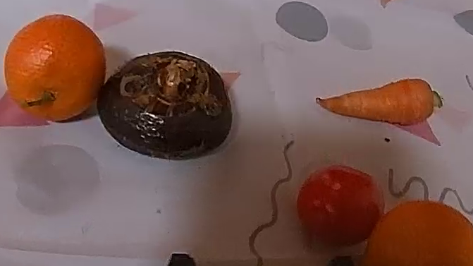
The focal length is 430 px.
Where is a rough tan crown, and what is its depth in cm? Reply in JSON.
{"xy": [173, 84], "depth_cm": 14.4}
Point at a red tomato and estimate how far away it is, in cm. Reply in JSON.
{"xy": [338, 204], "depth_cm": 13.6}
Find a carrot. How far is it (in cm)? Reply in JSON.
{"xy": [381, 100], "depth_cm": 19.0}
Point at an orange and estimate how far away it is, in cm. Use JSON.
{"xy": [55, 67], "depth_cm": 13.2}
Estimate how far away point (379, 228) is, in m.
0.13
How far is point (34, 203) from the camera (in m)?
0.13
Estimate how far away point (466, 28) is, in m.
0.28
